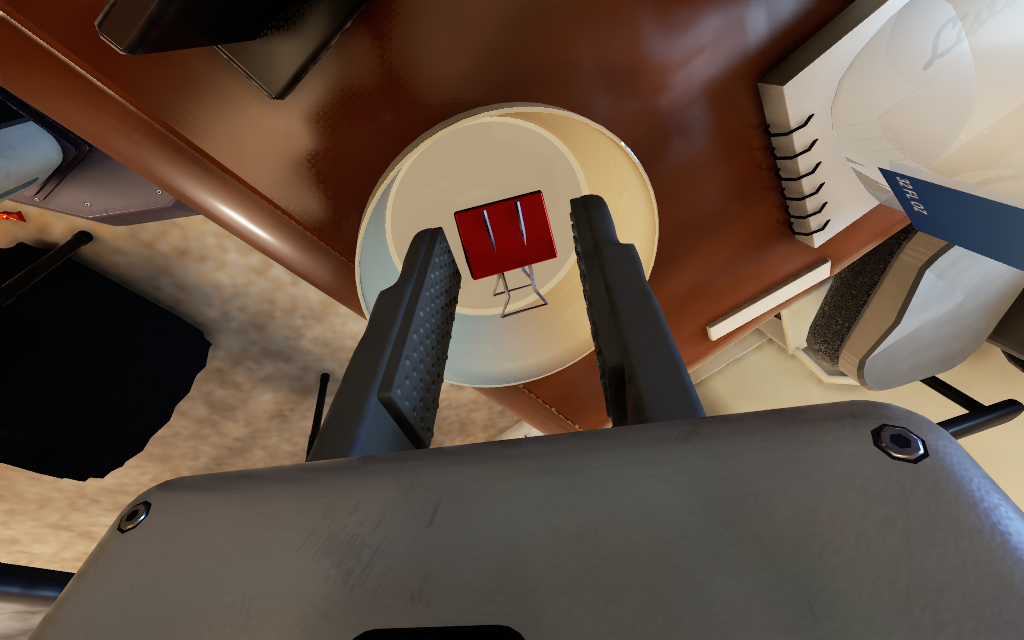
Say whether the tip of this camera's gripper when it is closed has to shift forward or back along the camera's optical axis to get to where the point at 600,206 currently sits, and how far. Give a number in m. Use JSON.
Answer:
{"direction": "back", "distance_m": 0.028}

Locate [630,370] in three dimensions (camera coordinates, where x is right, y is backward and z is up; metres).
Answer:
(0.021, -0.068, -0.009)

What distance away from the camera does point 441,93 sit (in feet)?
0.380

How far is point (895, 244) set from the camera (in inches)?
28.20

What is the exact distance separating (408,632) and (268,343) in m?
1.330

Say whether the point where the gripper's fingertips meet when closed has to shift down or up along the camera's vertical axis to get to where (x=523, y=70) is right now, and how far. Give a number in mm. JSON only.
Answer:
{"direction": "up", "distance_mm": 41}

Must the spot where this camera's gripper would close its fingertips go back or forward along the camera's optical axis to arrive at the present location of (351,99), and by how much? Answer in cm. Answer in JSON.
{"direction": "back", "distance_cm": 3.1}

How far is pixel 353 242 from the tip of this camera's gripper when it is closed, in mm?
56

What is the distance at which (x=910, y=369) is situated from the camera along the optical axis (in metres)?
0.869

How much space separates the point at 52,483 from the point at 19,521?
9.46 inches

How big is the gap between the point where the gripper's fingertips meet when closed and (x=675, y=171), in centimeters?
6.9

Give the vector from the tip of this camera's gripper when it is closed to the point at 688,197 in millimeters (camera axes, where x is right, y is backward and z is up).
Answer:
(73, -18, 16)

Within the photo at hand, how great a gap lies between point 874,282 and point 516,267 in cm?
95.3

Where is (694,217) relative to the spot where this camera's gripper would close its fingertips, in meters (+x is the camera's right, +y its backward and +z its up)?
(0.078, -0.025, 0.009)

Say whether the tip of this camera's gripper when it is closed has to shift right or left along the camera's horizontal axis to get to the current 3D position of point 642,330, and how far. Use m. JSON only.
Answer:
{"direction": "right", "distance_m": 0.025}

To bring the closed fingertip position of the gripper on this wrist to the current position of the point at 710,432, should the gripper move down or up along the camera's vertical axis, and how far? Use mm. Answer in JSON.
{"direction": "down", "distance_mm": 48}

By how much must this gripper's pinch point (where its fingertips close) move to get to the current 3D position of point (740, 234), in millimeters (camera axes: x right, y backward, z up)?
(106, -37, 5)

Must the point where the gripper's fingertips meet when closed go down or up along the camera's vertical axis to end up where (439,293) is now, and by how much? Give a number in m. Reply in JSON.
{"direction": "down", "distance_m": 0.027}

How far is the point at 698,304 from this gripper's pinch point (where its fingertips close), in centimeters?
11.6

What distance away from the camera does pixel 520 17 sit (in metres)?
0.110
